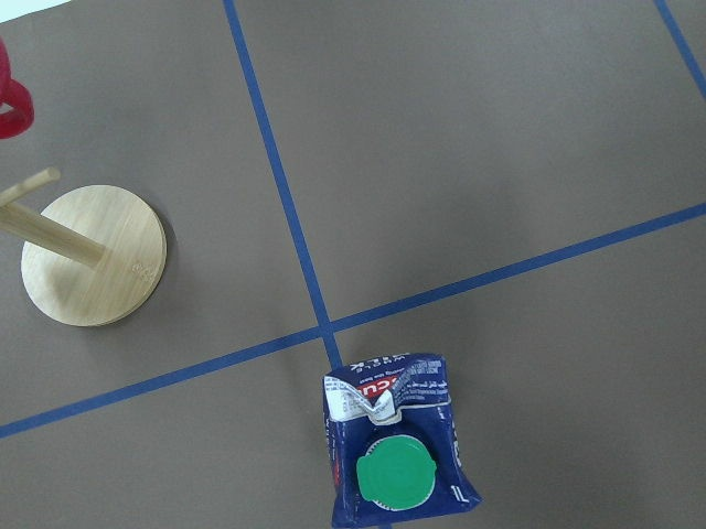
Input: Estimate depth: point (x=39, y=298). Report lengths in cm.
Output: ~44.5 cm
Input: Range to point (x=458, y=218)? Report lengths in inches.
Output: ~18.0 in
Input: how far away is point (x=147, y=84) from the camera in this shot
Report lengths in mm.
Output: ~498 mm
